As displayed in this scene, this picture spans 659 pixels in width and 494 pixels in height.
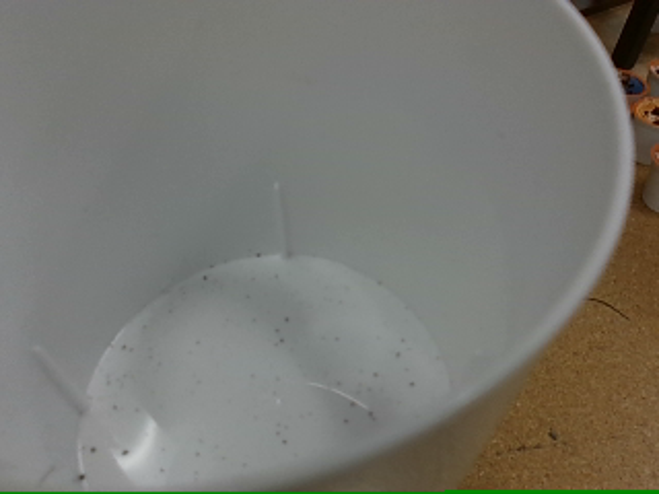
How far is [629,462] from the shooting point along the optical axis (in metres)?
0.340

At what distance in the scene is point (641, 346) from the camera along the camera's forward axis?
393 millimetres

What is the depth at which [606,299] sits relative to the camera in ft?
1.377

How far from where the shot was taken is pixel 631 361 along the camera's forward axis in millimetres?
386
